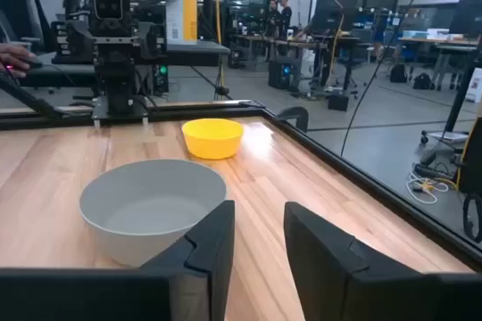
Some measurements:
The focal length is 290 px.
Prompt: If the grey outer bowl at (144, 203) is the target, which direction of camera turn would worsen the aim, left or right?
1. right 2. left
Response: 1.

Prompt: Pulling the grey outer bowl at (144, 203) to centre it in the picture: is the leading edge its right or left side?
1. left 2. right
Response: 2.

